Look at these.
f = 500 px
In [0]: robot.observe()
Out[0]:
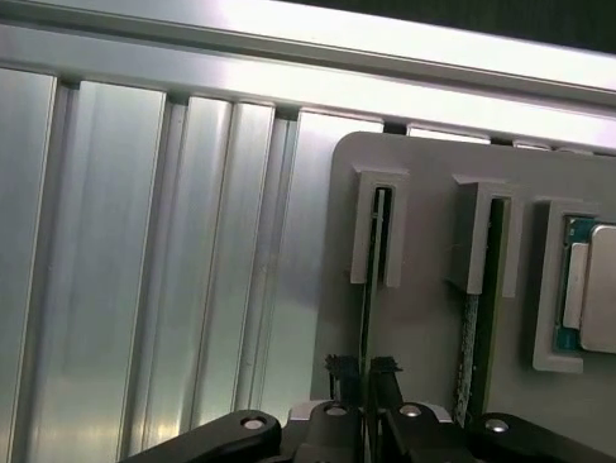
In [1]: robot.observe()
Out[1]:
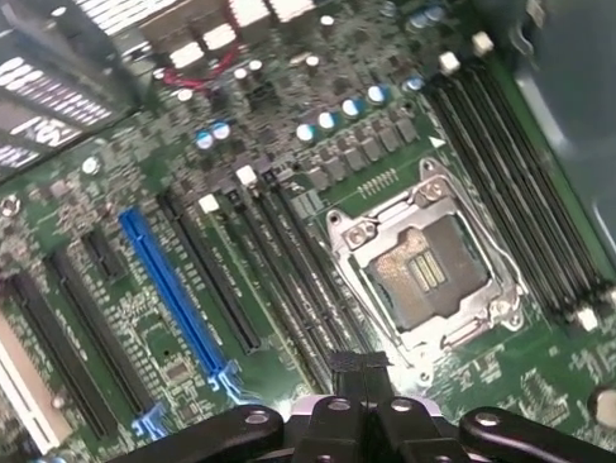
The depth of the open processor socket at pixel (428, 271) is 0.256 metres.
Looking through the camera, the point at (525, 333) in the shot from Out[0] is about 0.172 metres away.
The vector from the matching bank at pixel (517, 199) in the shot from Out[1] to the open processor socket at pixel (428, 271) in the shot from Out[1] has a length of 0.061 metres.
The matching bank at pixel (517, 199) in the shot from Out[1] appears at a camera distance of 0.255 metres.
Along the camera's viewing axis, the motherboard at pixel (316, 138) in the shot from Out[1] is 0.255 metres out.
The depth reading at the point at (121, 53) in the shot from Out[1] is 0.229 metres.
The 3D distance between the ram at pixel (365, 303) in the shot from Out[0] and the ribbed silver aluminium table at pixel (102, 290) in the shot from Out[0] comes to 0.098 metres.
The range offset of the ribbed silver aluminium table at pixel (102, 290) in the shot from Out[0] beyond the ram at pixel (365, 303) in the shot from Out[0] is 0.027 metres.
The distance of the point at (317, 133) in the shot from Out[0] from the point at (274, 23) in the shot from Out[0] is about 0.043 metres.
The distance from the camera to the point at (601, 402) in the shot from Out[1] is 0.257 metres.
